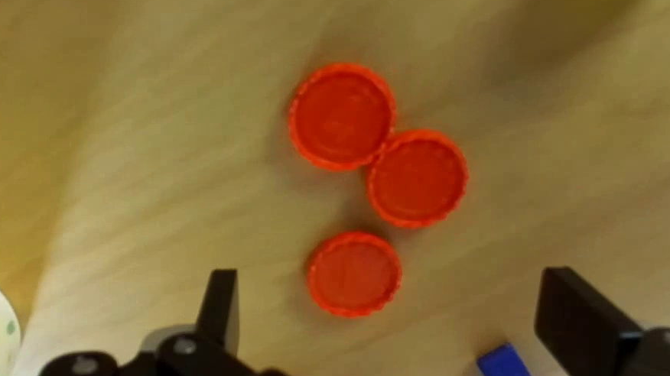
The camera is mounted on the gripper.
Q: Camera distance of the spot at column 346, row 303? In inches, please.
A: 7.7 inches.
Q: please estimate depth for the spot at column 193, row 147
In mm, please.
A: 170 millimetres.
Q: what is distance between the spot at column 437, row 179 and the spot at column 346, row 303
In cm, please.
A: 5.4 centimetres.
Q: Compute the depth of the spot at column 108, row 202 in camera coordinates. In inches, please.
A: 6.8 inches.
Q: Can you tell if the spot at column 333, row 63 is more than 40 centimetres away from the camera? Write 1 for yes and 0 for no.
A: 0
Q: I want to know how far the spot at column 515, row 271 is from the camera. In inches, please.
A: 8.1 inches.
